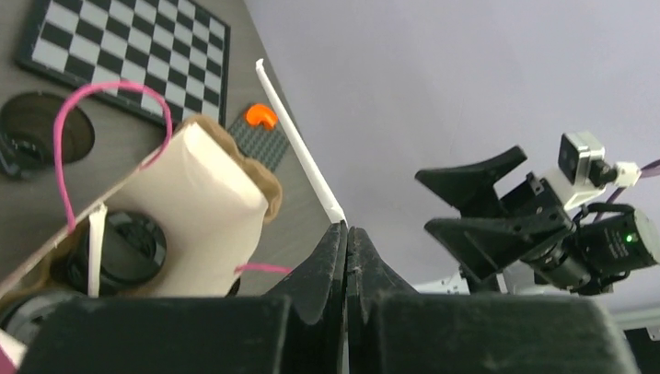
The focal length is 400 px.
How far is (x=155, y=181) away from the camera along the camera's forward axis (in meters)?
0.42

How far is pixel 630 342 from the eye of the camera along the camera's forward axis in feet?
2.69

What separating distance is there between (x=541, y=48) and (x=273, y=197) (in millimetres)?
573

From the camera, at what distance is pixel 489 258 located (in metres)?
0.36

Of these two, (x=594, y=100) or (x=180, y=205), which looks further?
(x=594, y=100)

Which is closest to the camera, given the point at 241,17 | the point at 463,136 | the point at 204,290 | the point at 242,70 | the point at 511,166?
the point at 204,290

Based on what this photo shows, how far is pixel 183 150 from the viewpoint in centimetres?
38.9

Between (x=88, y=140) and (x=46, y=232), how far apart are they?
12.5 cm

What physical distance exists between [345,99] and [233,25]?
30.7cm

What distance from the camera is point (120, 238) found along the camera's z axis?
0.44 metres

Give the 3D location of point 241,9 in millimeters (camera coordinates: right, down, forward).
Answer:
(-213, -430, 965)

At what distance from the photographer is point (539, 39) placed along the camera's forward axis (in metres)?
0.72

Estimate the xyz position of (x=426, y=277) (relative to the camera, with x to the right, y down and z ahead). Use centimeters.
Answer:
(23.2, 21.7, 94.4)

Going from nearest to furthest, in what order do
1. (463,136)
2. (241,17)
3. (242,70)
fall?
(463,136) → (242,70) → (241,17)

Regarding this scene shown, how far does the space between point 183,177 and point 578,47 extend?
2.324 feet

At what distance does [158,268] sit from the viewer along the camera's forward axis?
465mm

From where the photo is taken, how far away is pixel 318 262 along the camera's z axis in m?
0.10

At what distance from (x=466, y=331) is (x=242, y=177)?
0.39 m

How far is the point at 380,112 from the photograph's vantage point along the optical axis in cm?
91.1

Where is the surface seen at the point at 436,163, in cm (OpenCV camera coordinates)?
(23.7, -5.2, 87.0)

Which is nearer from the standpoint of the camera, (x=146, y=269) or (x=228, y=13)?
(x=146, y=269)

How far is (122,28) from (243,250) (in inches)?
19.46

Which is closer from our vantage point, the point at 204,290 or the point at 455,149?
the point at 204,290
